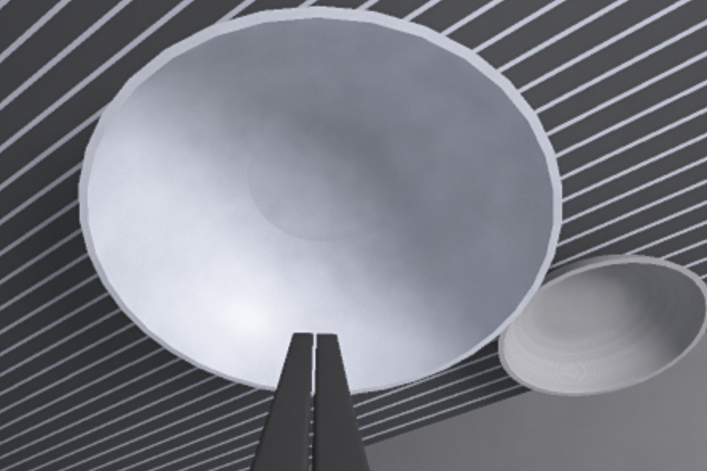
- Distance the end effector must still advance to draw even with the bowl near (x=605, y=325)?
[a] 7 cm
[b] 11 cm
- b
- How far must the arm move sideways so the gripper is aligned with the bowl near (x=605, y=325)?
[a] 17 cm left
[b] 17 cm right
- b
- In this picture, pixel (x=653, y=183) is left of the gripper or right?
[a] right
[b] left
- a
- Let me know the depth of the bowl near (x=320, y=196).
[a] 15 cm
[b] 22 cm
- b
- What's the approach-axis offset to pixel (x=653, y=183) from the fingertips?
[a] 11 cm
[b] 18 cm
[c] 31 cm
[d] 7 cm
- a
